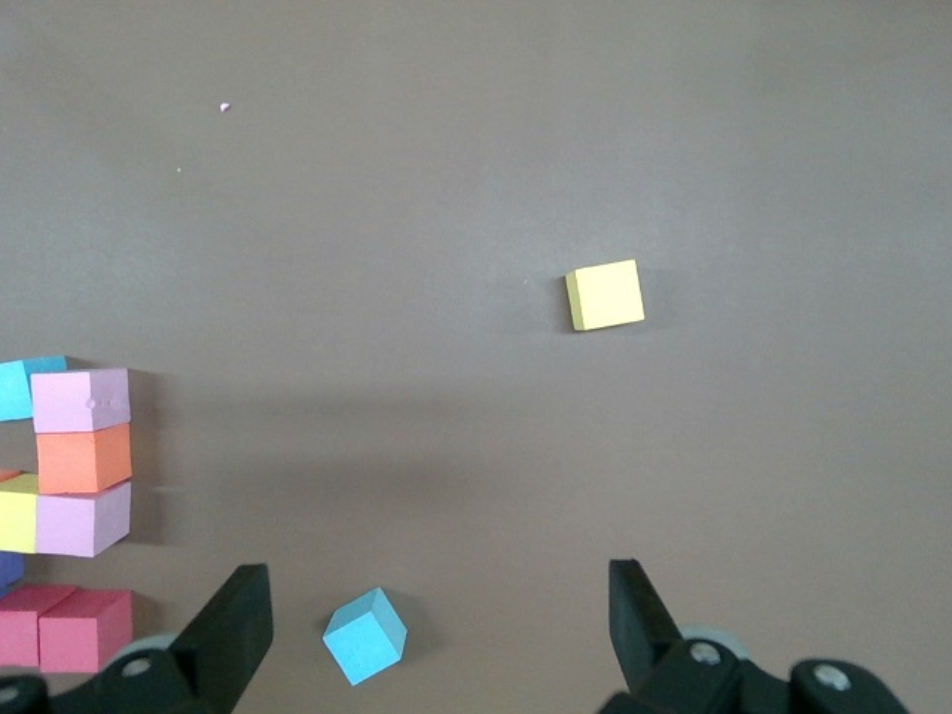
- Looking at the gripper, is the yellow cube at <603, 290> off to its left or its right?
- right
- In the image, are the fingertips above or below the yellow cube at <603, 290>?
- below
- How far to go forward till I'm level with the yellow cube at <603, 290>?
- 39.3 cm
